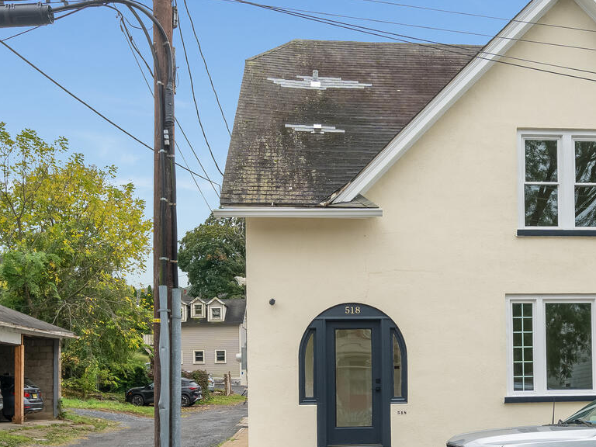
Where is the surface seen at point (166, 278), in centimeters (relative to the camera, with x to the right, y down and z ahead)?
(-148, 64, 995)

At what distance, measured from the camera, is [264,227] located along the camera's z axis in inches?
523

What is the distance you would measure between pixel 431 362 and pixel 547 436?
5.49 metres

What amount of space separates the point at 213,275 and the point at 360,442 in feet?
208

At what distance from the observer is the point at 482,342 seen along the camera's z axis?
13.1 meters

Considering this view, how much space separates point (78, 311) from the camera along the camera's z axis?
125ft

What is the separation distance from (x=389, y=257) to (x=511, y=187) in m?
2.28

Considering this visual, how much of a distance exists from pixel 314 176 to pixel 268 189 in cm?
83

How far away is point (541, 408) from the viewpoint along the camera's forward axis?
13.0 meters

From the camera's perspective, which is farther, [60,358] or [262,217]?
[60,358]

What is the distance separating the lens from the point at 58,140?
3885cm

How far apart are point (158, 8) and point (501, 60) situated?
5.73m

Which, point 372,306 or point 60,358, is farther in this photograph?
point 60,358

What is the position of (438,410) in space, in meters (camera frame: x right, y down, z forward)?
(2.17, 2.90, 12.94)

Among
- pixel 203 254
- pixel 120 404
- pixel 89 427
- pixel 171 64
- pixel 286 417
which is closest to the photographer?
pixel 171 64

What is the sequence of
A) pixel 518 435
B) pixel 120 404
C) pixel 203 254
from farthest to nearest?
1. pixel 203 254
2. pixel 120 404
3. pixel 518 435

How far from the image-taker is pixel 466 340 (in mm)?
13105

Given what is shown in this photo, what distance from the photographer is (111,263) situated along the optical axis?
3883 centimetres

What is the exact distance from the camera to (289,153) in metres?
14.2

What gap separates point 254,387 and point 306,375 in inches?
31.6

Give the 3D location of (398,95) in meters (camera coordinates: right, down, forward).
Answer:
(1.89, -2.39, 16.13)

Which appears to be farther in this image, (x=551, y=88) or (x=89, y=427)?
(x=89, y=427)

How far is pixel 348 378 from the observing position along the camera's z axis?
13.1 m
